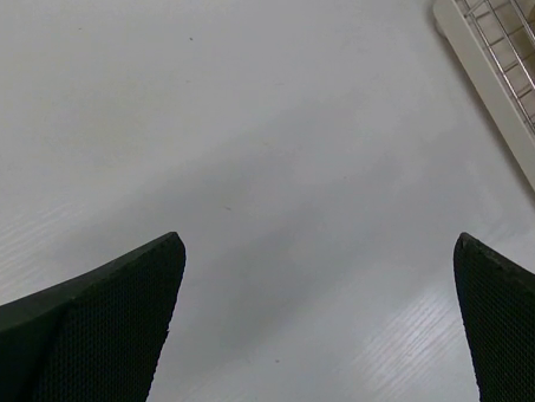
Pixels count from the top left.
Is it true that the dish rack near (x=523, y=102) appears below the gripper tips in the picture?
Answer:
no
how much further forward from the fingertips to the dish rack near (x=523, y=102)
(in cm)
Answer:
31.2
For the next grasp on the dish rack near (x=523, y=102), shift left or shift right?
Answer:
right
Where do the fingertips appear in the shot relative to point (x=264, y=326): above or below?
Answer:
above
